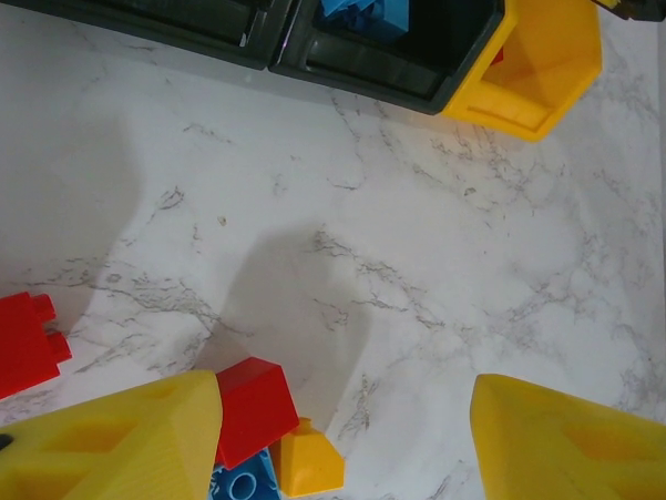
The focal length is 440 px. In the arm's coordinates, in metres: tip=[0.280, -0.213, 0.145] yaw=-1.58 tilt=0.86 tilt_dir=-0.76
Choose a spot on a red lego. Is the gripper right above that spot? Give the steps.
Red lego: at (27, 355)
Where the gripper would land: (168, 339)
Gap right in the picture ≈ -0.055 m
Gap up in the picture ≈ 0.000 m
Picture right, in the arm's axes = (cos(yaw), sin(yaw)) = (cos(-1.58), sin(-1.58)) = (-0.009, -1.000)
Picture up, in the arm's axes = (-sin(yaw), cos(yaw)) = (1.000, -0.009)
Move = gap right × picture right + gap up × picture up = -0.055 × (-0.009, -1.000) + 0.000 × (1.000, -0.009) = (0.000, 0.055) m
Goal = tip + move = (0.280, -0.213) + (0.000, 0.055) = (0.280, -0.158) m
Length of the move = √(0.000² + 0.055²) = 0.055 m
Lined up (within 0.02 m)? 0.055 ≥ 0.02, so no
